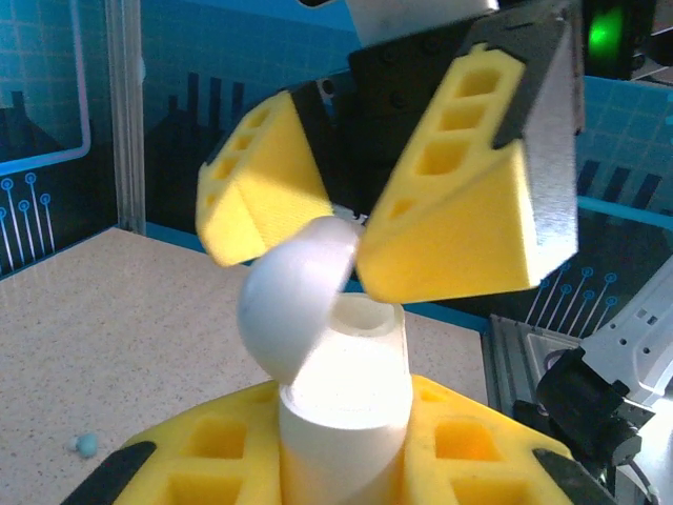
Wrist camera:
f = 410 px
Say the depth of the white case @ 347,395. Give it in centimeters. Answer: approx. 6.1 cm
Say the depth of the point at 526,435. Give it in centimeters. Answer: approx. 6.3 cm
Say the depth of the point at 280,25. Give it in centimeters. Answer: approx. 63.6 cm
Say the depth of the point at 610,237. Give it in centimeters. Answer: approx. 63.2 cm
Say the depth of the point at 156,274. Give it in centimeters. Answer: approx. 66.7 cm
